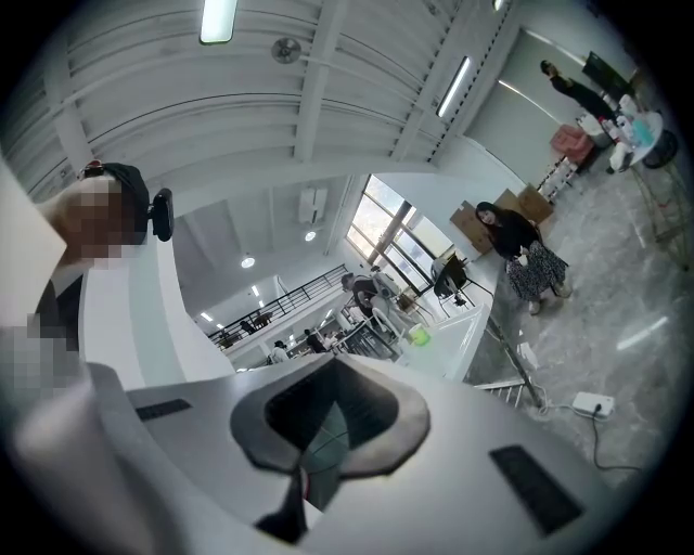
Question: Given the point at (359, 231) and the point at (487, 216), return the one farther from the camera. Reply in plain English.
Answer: The point at (359, 231), I'd say.

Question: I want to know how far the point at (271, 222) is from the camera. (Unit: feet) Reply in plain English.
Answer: Roughly 19.4 feet from the viewpoint.

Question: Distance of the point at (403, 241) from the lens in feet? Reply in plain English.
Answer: The point at (403, 241) sits about 19.1 feet away.

